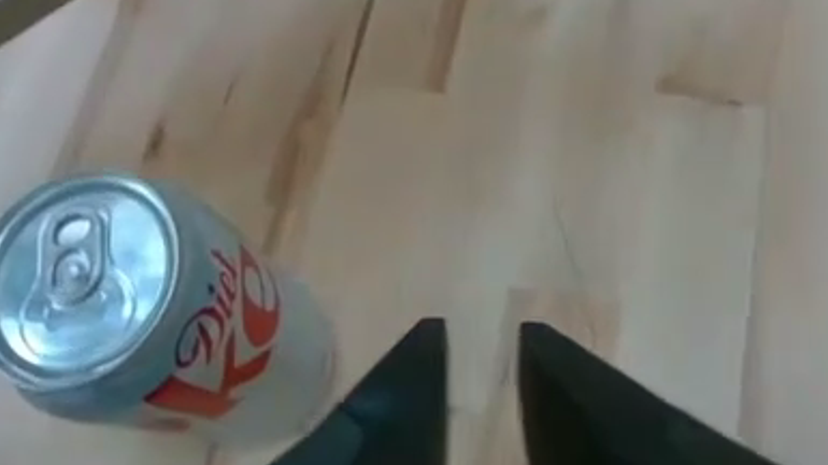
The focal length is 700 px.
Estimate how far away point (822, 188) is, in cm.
26.3
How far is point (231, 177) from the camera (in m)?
0.305
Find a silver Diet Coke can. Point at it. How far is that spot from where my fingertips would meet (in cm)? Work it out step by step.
Where the fingertips would meet: at (483, 350), depth ≈ 11.0 cm
Silver Diet Coke can: at (123, 328), depth ≈ 15.5 cm
Ahead = object depth - fingertip depth = 15.5 - 11.0 = 4.5 cm
Right of the fingertips ≈ -7.6 cm
Down from the fingertips ≈ 0.3 cm
Distance = sqrt(ahead^2 + right^2 + down^2) = sqrt(4.5^2 + (-7.6)^2 + 0.3^2) = 8.8 cm
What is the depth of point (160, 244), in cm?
16.3
